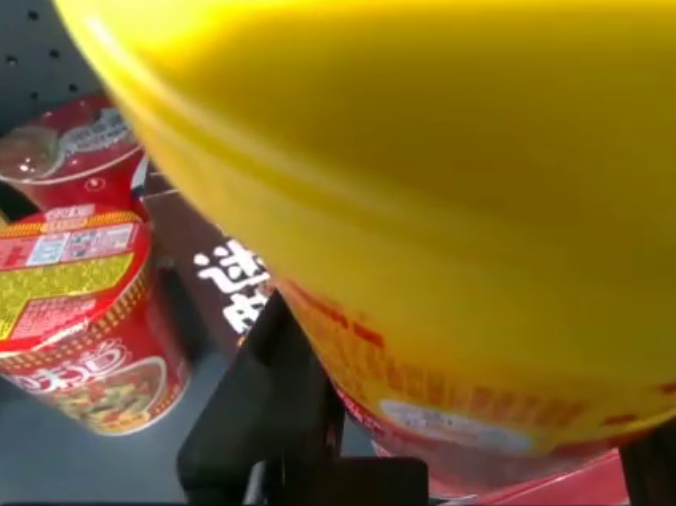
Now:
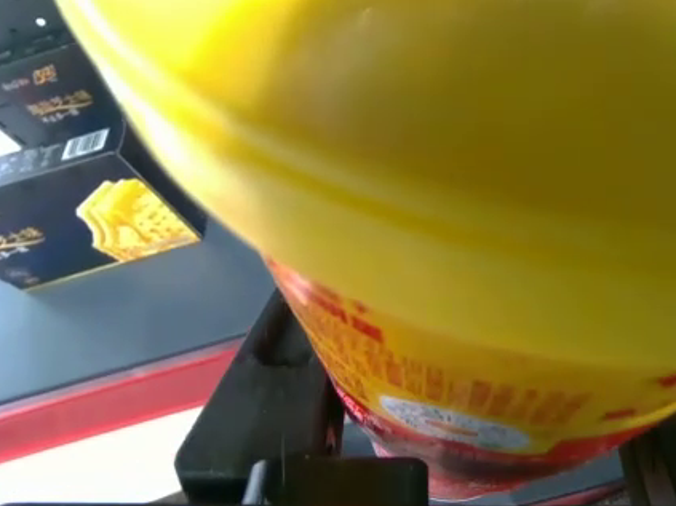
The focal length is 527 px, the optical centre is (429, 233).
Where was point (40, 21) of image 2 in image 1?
out of view
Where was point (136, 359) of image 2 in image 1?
out of view
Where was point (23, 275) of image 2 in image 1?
out of view
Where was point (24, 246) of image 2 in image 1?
out of view
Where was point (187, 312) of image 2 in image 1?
out of view
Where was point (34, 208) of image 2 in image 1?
out of view
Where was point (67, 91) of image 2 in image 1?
out of view
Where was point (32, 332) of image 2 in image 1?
out of view
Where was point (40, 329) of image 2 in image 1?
out of view
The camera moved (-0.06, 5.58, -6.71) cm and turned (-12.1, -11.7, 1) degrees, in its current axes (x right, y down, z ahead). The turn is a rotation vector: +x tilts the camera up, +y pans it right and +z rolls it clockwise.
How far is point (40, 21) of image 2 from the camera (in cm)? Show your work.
Match in image 1: out of view, so can't triangulate
Depth ≈ 41.9 cm
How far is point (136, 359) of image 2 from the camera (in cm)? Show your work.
Match in image 1: out of view, so can't triangulate
Depth ≈ 35.0 cm
